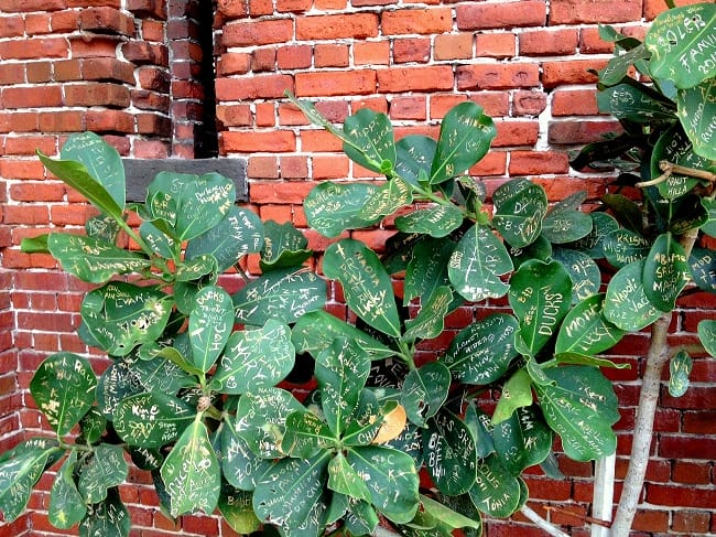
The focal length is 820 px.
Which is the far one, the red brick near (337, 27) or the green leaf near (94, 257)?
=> The red brick.
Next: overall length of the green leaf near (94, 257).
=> About 0.6 feet.
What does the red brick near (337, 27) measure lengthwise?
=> About 0.7 feet.
